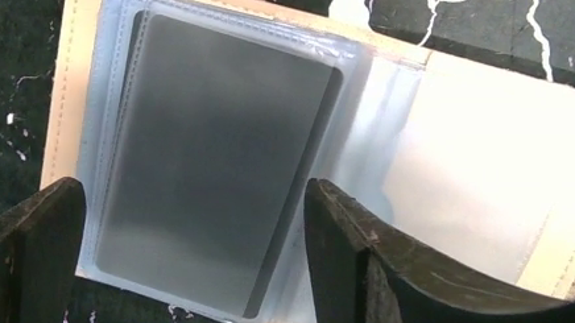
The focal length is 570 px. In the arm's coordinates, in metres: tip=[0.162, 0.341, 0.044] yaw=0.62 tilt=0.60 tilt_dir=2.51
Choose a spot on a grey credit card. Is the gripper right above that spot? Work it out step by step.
Grey credit card: pixel (214, 158)
Where the gripper would land: (205, 166)
Offset right in the picture ≈ 0.003 m
Offset up in the picture ≈ 0.002 m
Picture right, in the arm's axes = (cos(yaw), sin(yaw)) = (cos(0.62), sin(0.62)) = (0.814, 0.581)
Picture up, in the arm's axes = (-sin(yaw), cos(yaw)) = (-0.581, 0.814)
Move = offset right · picture right + offset up · picture up = 0.003 · (0.814, 0.581) + 0.002 · (-0.581, 0.814) = (0.001, 0.003) m
New position = tip + move = (0.162, 0.341) + (0.001, 0.003) = (0.163, 0.344) m
Length of the move = √(0.001² + 0.003²) = 0.003 m
Lined up (within 0.02 m)? 0.003 < 0.02, so yes
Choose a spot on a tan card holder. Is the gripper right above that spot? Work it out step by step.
Tan card holder: pixel (66, 65)
Where the gripper would land: (205, 166)
Offset right in the picture ≈ -0.042 m
Offset up in the picture ≈ 0.027 m
Picture right, in the arm's axes = (cos(yaw), sin(yaw)) = (cos(0.62), sin(0.62)) = (0.814, 0.581)
Picture up, in the arm's axes = (-sin(yaw), cos(yaw)) = (-0.581, 0.814)
Move = offset right · picture right + offset up · picture up = -0.042 · (0.814, 0.581) + 0.027 · (-0.581, 0.814) = (-0.050, -0.002) m
New position = tip + move = (0.162, 0.341) + (-0.050, -0.002) = (0.112, 0.339) m
Length of the move = √((-0.050)² + (-0.002)²) = 0.050 m
Lined up (within 0.02 m)? 0.050 ≥ 0.02, so no
